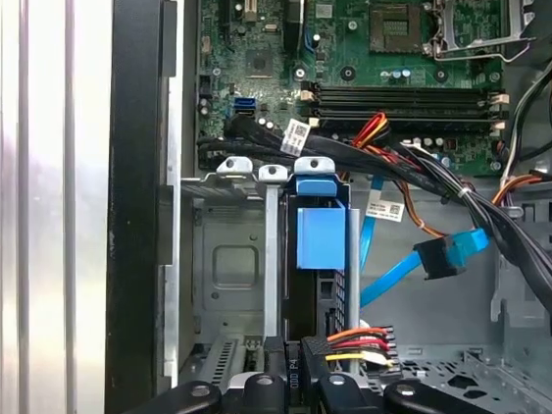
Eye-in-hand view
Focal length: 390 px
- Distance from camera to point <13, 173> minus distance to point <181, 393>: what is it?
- about 22.1 cm
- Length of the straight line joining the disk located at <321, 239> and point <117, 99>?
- about 10.1 cm
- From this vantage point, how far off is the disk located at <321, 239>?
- about 16.8 cm
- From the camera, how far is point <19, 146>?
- about 32.4 cm
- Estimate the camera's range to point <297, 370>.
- about 15.3 cm
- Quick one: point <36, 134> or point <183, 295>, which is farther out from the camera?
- point <36, 134>
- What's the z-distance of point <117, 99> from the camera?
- about 15.1 cm
